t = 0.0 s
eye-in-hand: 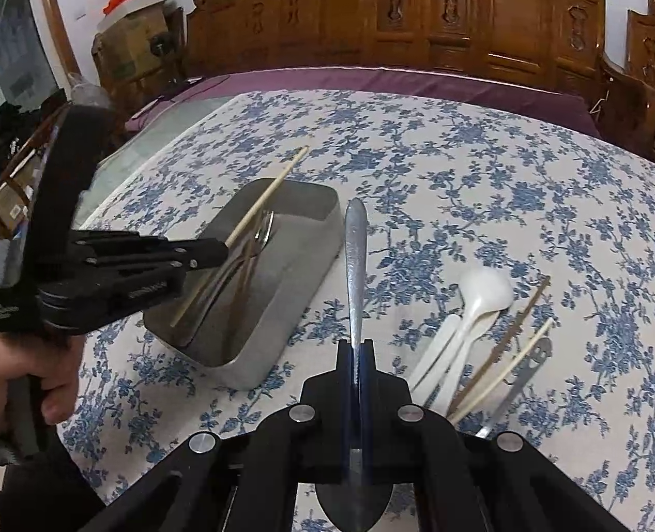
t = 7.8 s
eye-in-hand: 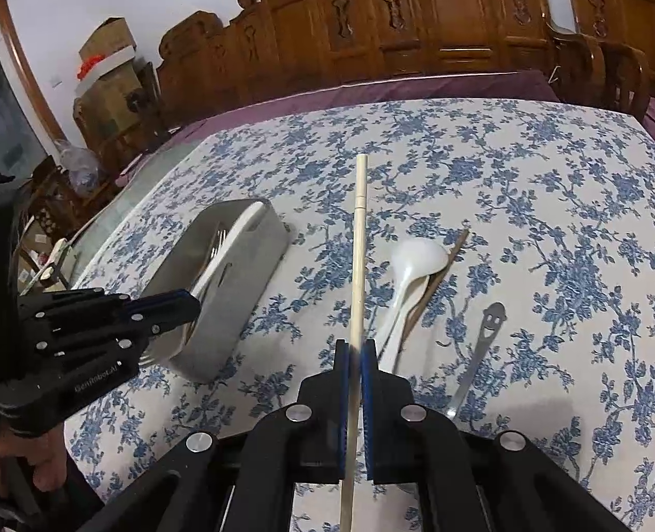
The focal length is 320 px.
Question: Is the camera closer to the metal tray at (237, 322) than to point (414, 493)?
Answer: no

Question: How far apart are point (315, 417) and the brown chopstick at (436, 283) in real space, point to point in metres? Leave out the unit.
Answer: 0.218

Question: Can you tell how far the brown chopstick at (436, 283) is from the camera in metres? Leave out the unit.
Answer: 0.271

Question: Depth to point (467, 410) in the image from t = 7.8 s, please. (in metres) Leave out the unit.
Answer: 0.191

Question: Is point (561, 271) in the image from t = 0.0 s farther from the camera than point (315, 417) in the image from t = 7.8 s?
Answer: yes

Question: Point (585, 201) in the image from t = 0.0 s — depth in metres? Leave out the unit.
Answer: 0.319

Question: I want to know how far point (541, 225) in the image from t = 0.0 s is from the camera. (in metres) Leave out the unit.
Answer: 0.308

